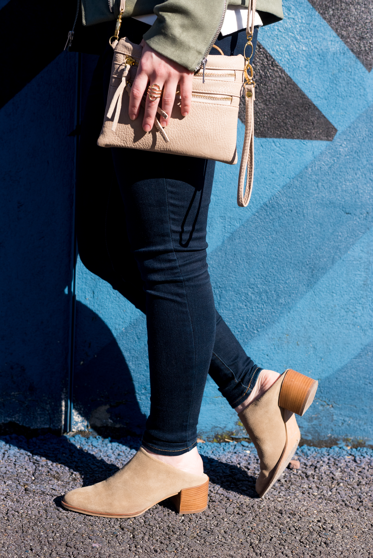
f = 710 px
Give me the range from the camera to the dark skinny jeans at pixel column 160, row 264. Somewhere near 119.1 cm.
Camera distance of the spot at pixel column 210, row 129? Roughly 113.2 cm from the viewpoint.
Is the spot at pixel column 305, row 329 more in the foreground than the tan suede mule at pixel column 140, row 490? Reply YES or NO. NO
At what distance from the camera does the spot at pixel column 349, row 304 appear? About 157.5 cm.
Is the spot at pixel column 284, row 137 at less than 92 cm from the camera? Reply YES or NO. NO
